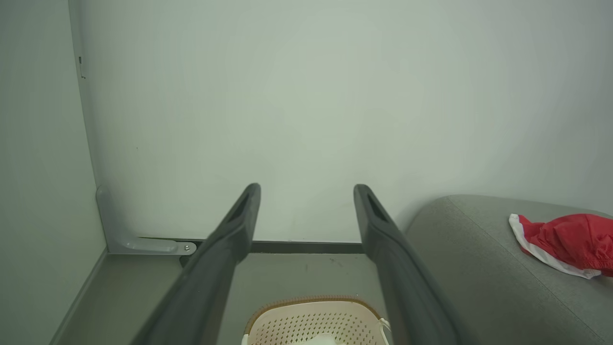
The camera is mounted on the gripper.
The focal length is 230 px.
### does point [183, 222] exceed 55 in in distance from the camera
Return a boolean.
false

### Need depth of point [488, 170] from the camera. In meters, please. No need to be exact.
The depth is 0.78 m.

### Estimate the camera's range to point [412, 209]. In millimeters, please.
Close to 815 mm.

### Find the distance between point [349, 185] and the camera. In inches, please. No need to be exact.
Looks like 28 in.

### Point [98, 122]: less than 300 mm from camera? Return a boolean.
false

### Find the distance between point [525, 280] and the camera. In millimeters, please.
Depth: 484 mm.

